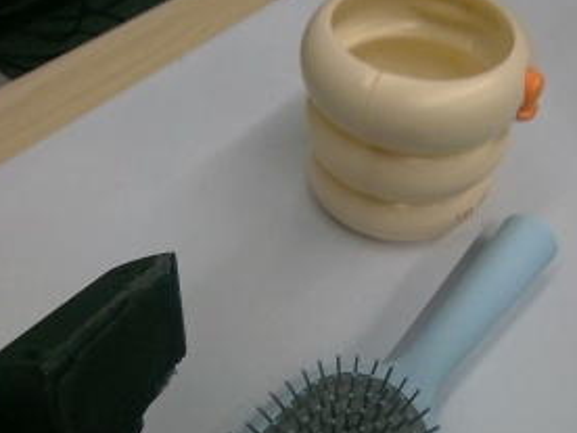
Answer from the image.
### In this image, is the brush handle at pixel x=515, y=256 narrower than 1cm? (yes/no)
No.

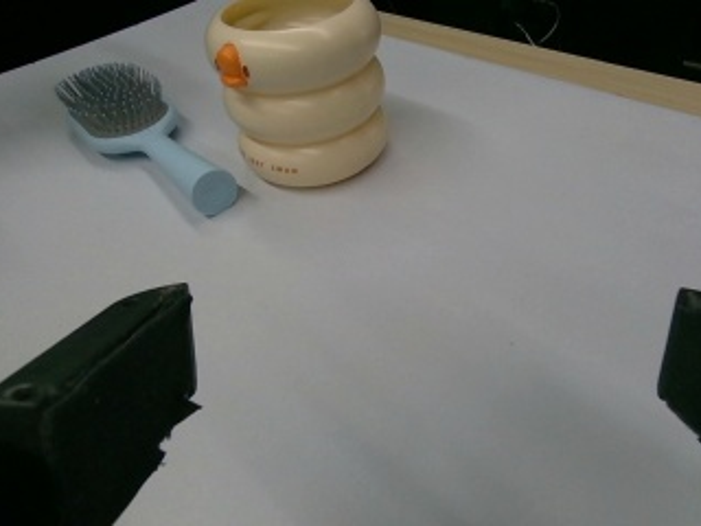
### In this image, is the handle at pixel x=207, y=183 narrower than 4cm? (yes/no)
Yes.

